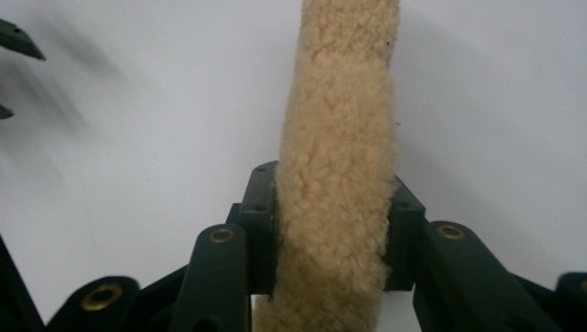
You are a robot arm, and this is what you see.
As far as I can tell, pixel (417, 76) is 212 mm from the camera.
The range from the camera to the fleece at (339, 172) is 75 mm.
Comparing how far pixel (494, 93) and pixel (434, 277) are from the camera, the nearer is pixel (434, 277).
Between pixel (483, 264) and pixel (241, 78), the nearer to the camera turns out to be pixel (483, 264).
The picture puts pixel (543, 56) at a depth of 201 mm.
The vector from pixel (417, 76) to the fleece at (339, 172) has a length of 169 mm.
